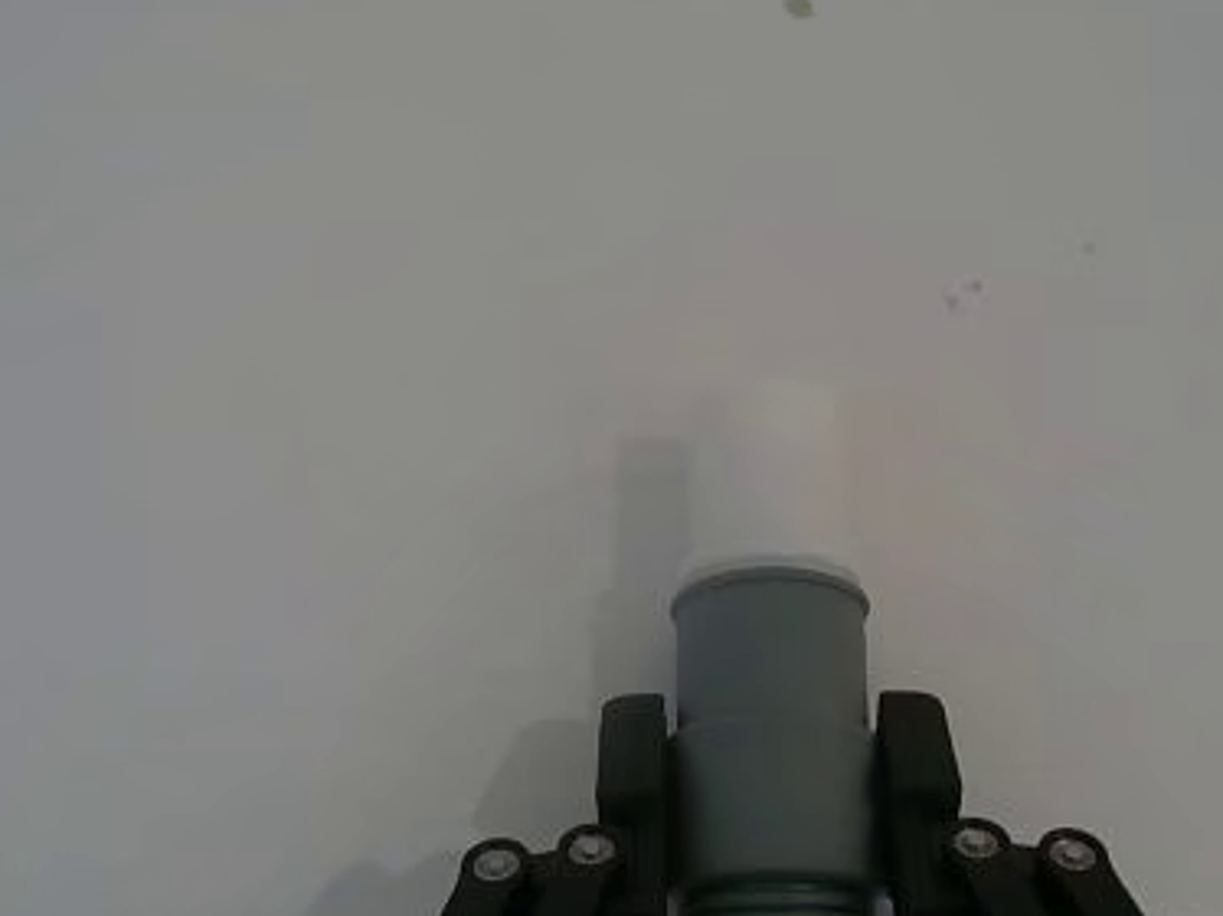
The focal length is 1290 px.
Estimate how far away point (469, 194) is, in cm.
22.6
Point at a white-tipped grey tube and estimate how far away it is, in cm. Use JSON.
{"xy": [776, 835], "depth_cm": 15.6}
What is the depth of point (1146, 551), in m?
0.223
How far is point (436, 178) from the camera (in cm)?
22.6
